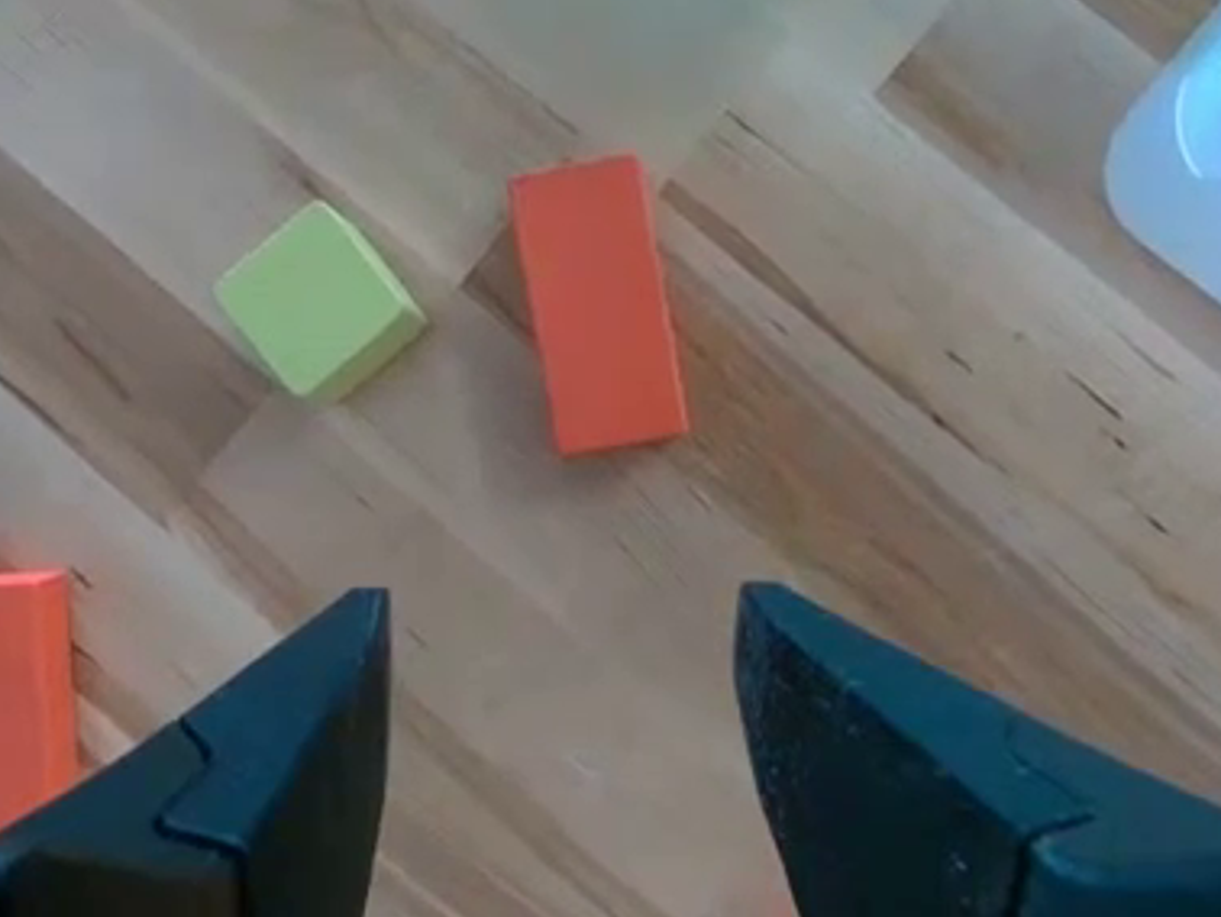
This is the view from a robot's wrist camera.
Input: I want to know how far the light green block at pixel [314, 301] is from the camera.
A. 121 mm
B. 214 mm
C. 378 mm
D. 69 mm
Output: B
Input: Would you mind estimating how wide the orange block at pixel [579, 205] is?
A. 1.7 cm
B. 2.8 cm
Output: B
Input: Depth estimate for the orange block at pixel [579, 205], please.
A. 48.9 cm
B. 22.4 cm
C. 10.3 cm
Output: B
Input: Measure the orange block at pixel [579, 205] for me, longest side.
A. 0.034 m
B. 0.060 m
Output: B
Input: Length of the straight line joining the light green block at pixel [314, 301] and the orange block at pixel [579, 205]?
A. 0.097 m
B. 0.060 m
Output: B
